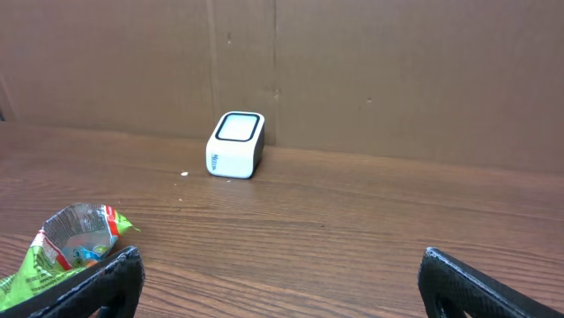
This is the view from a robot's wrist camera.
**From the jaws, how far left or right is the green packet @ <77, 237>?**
Left 0.221 m

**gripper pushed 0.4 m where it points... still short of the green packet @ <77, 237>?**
No

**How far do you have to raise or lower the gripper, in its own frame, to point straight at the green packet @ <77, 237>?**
Down 0.135 m

